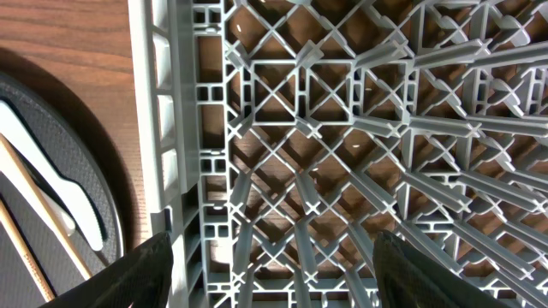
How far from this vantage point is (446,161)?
10.68 inches

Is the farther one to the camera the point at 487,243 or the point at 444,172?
the point at 444,172

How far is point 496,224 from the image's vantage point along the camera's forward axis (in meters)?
0.289

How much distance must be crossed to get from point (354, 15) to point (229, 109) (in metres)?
0.142

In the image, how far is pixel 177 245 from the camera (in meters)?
0.221

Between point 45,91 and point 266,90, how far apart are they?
21.5 centimetres

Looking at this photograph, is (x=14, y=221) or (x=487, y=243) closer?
(x=487, y=243)

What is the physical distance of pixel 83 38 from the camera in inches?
10.18

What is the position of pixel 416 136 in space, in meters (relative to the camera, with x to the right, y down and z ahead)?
(0.143, -0.016, 0.273)

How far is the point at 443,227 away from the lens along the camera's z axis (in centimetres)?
28.2

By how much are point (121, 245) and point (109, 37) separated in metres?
0.205

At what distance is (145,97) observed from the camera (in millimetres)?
172

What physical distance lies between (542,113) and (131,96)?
0.396m

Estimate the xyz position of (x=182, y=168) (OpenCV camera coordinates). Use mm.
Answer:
(-72, 12, 225)

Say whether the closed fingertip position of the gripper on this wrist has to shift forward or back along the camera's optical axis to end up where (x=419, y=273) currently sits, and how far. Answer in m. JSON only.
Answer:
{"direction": "back", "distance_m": 0.028}

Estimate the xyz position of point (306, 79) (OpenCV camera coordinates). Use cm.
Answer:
(3.2, -6.8, 25.5)

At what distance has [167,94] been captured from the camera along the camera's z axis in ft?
0.647

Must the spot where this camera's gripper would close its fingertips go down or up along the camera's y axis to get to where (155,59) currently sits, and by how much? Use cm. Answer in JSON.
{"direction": "up", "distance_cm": 10.0}

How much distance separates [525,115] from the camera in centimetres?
26.3

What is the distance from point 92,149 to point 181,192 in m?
0.123

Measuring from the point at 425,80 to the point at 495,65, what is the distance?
5.3cm

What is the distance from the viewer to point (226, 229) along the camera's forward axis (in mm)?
284

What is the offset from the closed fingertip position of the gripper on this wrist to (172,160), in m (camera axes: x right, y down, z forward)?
(-0.075, -0.029, 0.115)

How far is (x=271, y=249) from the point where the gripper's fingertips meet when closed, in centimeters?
19.8
